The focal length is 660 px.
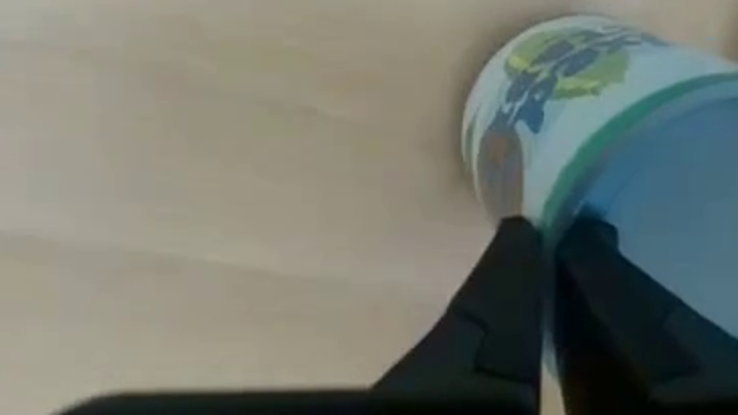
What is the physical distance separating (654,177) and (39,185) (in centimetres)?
14.0

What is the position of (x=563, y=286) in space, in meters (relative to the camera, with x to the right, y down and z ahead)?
(0.026, 0.010, 0.085)

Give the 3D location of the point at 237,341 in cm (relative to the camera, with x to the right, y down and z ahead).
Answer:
(-3.5, 3.6, 19.2)

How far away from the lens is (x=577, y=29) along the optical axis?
14.1 centimetres

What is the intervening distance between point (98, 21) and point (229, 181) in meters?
0.047

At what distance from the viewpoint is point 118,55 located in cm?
15.8

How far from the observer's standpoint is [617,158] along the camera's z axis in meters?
0.098

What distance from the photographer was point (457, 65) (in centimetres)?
16.5

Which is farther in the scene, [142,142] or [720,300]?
[142,142]

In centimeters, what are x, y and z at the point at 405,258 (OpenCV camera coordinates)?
(1.1, 1.4, 18.6)

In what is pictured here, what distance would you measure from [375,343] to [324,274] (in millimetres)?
27

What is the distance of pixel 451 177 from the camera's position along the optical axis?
0.581ft

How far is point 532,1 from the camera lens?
159mm

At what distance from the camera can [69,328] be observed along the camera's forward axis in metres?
0.185

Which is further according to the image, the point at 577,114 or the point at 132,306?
the point at 132,306

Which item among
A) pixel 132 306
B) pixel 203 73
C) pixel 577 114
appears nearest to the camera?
pixel 577 114

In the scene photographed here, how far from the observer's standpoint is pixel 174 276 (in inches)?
7.15

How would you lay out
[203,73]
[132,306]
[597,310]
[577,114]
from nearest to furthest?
[597,310] → [577,114] → [203,73] → [132,306]

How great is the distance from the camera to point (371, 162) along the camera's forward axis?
0.173 m

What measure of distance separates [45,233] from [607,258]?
141mm

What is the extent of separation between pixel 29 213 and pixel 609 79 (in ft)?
0.457

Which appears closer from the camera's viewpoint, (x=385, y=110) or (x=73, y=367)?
(x=385, y=110)

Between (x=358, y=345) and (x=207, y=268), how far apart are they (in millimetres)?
48
